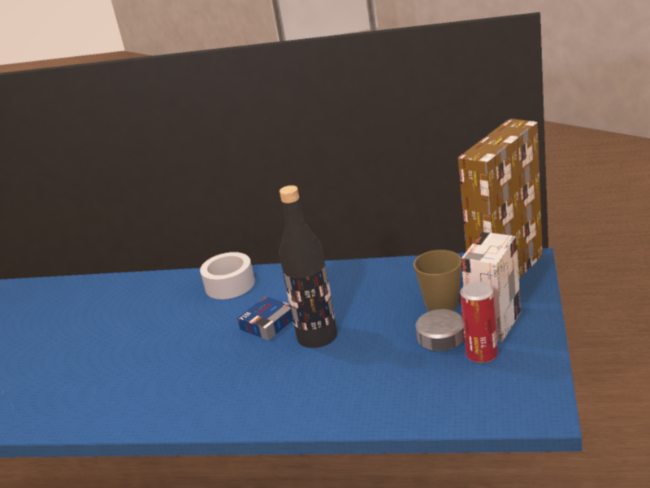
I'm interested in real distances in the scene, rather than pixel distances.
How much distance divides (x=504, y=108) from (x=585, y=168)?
168.8 cm

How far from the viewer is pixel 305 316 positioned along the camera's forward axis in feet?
4.977

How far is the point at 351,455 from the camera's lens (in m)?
2.282

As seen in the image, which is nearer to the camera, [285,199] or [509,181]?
[285,199]

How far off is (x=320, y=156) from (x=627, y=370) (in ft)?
3.528

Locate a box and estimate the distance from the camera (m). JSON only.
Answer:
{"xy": [504, 189], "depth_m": 1.519}

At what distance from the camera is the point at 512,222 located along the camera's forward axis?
1.568m

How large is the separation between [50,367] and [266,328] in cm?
42.2

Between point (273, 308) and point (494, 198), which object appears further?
point (273, 308)

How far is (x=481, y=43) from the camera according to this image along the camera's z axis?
1888 mm

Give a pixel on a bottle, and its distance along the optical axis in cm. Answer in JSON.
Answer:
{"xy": [305, 276], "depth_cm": 147.6}

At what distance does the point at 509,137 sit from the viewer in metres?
1.520

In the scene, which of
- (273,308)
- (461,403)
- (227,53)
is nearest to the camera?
(461,403)

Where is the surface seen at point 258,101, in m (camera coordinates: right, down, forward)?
(-0.157, -0.338, 2.036)

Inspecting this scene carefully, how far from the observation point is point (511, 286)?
1481 mm

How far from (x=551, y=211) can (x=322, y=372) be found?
1.998 metres

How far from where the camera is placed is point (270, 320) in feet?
5.243

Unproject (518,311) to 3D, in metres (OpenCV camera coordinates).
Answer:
(0.346, 0.121, 1.534)

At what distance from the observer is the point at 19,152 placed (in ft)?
7.242
